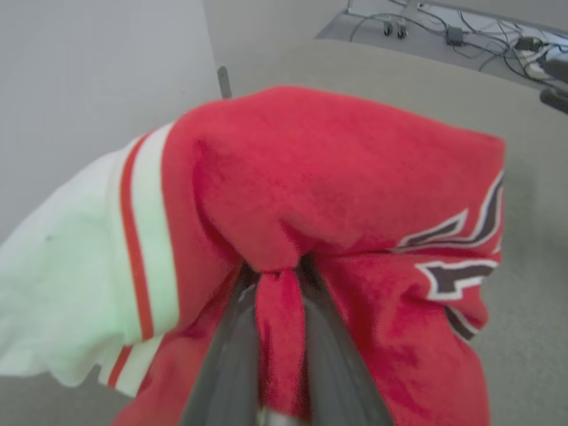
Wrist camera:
Query: Give me the depth of pixel (504, 328). Report lengths in centimeters. No need to be exact. Just the number.
Result: 25
Query: Tell me the distance between pixel (504, 328) and pixel (507, 96). Report lengths in centimeters. No need to be exact. Just the number.
Result: 35
Query: 26 centimeters: is pixel (191, 31) farther than that from the camera?
Result: Yes
Query: How far away does pixel (185, 91) sit from the point where this was shot (centimeters)? No need to be exact. Just the number.
Result: 54
Query: In this picture, how far from the camera is pixel (545, 325) (centimeters)? No need to be exact. Just the number.
Result: 25
Query: How far from the camera would you say pixel (538, 157) is (centimeters)? No need to be exact. Just the number.
Result: 36
